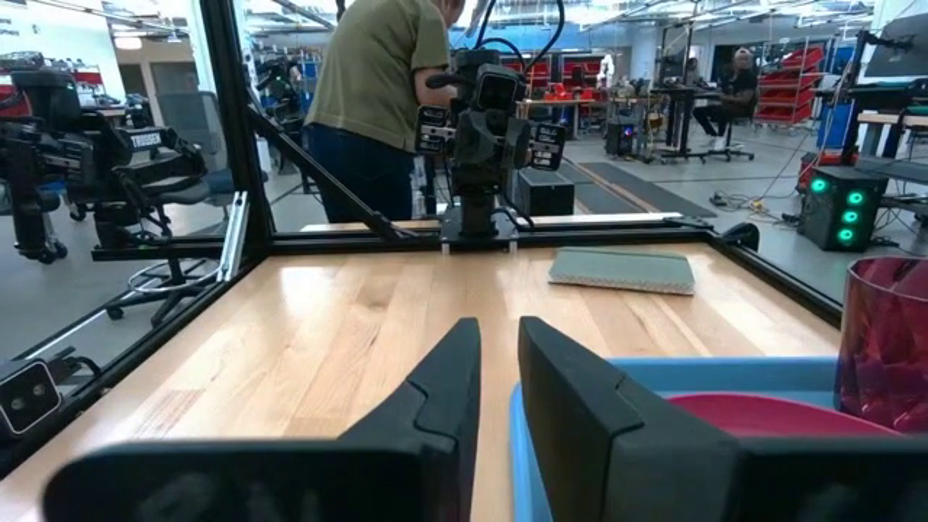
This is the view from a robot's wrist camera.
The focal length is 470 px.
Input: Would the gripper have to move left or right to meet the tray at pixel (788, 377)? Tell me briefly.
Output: From what I can see, right.
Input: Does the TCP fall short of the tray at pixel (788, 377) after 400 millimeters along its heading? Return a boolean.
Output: false
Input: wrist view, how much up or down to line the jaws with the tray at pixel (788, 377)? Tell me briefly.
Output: Looks like 166 millimeters down.
